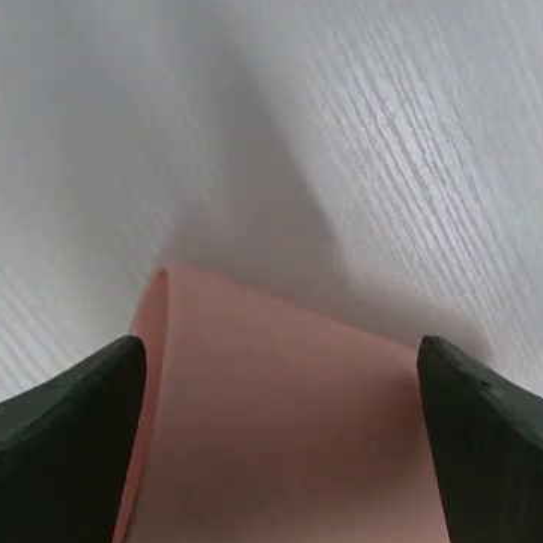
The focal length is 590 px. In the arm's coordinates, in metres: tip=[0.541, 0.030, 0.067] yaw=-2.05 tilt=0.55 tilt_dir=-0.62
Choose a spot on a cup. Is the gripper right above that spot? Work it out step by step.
Cup: at (280, 501)
Going straight down, the gripper lands at: (280, 345)
Offset right in the picture ≈ -0.002 m
Offset up in the picture ≈ -0.022 m
Picture right, in the arm's axes = (cos(yaw), sin(yaw)) = (cos(-2.05), sin(-2.05)) = (-0.461, -0.887)
Picture up, in the arm's axes = (-sin(yaw), cos(yaw)) = (0.887, -0.461)
Move = offset right × picture right + offset up × picture up = -0.002 × (-0.461, -0.887) + (-0.022) × (0.887, -0.461) = (-0.019, 0.012) m
Goal = tip + move = (0.541, 0.030) + (-0.019, 0.012) = (0.522, 0.042) m
Length of the move = √((-0.019)² + 0.012²) = 0.022 m
Lined up (within 0.02 m)? 0.022 ≥ 0.02, so no
